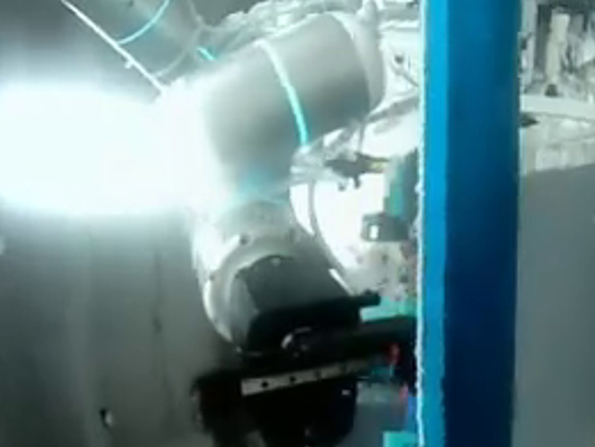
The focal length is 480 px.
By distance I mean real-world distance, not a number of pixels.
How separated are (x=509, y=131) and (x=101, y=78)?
12.059 feet

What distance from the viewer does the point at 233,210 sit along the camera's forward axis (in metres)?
0.367

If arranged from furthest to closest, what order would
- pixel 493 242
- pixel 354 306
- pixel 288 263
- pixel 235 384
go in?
pixel 288 263, pixel 354 306, pixel 235 384, pixel 493 242

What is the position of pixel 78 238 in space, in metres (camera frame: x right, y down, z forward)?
(-1.664, 0.023, 3.349)

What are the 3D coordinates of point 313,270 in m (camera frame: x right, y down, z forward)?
(0.010, 0.028, 0.296)

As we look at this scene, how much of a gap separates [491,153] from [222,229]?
1.040 ft

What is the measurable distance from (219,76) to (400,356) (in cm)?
23.4

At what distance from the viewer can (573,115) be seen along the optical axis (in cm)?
115.0

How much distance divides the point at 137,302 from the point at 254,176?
156.72 inches

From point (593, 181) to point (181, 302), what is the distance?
470.9 cm

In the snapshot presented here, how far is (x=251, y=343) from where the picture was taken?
0.255 meters

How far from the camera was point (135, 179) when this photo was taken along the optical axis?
3.242m

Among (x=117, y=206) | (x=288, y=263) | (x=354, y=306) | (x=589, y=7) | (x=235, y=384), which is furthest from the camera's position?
(x=117, y=206)

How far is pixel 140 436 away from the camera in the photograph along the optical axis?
12.310 feet

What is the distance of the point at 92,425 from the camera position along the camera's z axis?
319.3 centimetres

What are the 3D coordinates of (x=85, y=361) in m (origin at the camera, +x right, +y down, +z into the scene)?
(-1.657, 0.884, 3.276)

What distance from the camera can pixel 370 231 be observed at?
5.563m

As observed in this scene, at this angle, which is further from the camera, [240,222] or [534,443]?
[534,443]

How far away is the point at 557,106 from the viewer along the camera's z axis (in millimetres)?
1158

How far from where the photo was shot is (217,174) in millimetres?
356

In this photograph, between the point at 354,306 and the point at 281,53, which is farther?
the point at 281,53

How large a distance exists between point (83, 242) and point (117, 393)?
1189mm

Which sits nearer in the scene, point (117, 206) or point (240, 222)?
point (240, 222)
